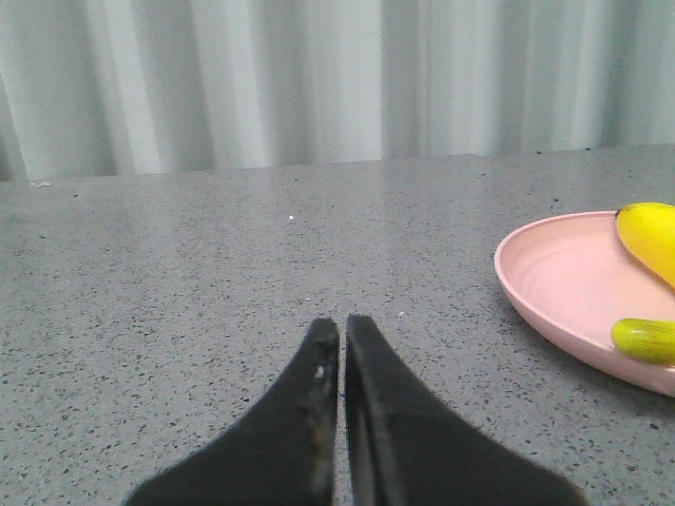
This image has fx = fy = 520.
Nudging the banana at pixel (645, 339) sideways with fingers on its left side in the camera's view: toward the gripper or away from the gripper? away from the gripper
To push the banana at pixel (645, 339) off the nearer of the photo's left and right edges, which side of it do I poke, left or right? left
